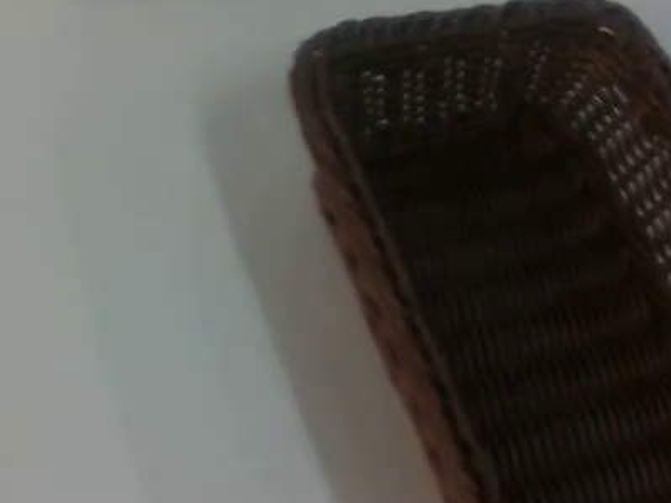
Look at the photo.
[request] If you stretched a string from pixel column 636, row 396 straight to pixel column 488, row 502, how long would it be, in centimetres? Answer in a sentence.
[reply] The Euclidean distance from pixel column 636, row 396 to pixel column 488, row 502 measures 13.2 cm.
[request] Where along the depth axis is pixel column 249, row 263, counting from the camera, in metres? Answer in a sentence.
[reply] The distance between the lens and pixel column 249, row 263 is 0.463 m.
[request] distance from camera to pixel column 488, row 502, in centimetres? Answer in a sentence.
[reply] The depth of pixel column 488, row 502 is 36.7 cm.
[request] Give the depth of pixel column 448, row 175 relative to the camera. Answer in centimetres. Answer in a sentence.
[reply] The camera sees pixel column 448, row 175 at a depth of 51.1 cm.
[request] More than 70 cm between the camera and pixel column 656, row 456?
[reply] no
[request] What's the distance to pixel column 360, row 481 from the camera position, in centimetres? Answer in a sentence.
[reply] The range from the camera to pixel column 360, row 481 is 42.1 cm.
